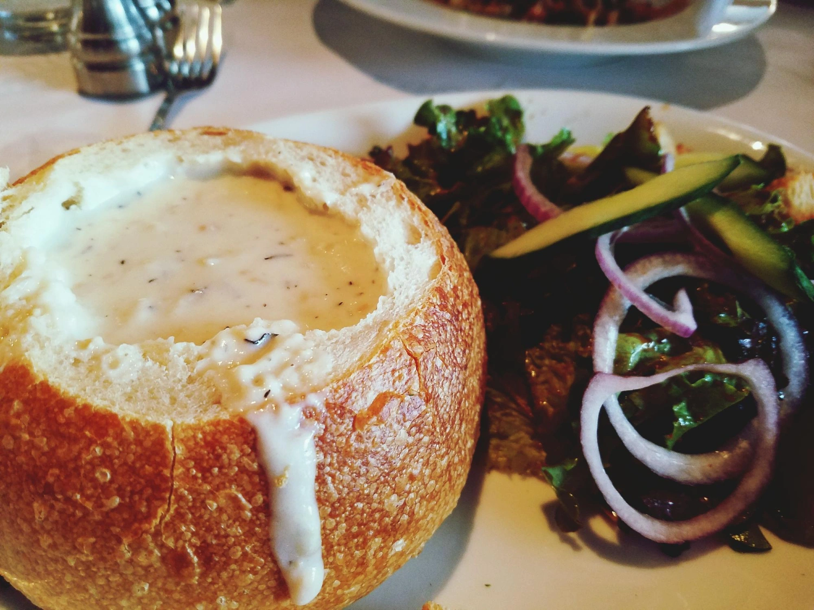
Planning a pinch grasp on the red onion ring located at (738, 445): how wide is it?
5.8 cm.

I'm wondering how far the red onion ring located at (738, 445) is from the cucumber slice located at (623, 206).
6.7 cm.

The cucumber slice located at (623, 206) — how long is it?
6.9 cm.

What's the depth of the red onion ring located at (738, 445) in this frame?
20.1 cm.

